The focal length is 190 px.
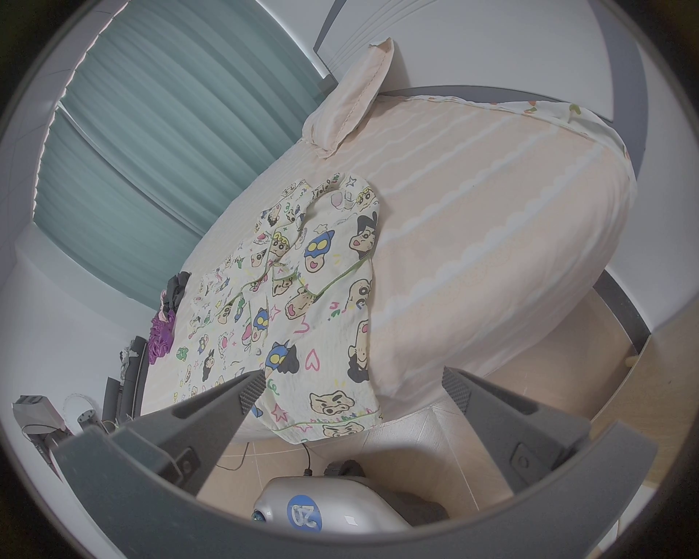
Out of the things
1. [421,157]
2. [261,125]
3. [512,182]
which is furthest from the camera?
[261,125]

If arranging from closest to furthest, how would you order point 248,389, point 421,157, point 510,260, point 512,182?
point 248,389, point 510,260, point 512,182, point 421,157

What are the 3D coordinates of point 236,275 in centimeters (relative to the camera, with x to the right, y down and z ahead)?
(-25.1, -0.8, 38.2)

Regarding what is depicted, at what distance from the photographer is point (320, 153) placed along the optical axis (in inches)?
20.63

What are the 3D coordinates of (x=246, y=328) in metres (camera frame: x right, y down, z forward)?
(-0.161, 0.078, 0.267)

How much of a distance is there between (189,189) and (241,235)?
140.6 cm

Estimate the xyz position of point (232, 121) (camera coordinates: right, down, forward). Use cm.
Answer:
(-89.7, -121.9, 102.9)

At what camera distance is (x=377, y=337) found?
16.7 cm

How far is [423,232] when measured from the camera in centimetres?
19.3

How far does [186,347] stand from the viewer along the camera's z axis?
0.40 m

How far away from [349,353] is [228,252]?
0.57 metres

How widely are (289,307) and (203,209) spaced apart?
1870 mm

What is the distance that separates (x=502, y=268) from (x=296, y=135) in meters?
1.75

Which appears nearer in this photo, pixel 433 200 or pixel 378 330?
pixel 378 330

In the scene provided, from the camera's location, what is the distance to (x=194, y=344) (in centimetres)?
37.5

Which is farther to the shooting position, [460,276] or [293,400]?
[293,400]

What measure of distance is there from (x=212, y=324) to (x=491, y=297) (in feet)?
1.58

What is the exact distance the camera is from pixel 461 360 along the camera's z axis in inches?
6.29

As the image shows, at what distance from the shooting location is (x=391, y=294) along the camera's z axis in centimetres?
17.8

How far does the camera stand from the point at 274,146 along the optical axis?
4.236ft

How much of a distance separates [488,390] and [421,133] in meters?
0.42

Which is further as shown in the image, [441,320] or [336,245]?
[336,245]

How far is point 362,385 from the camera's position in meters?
0.16
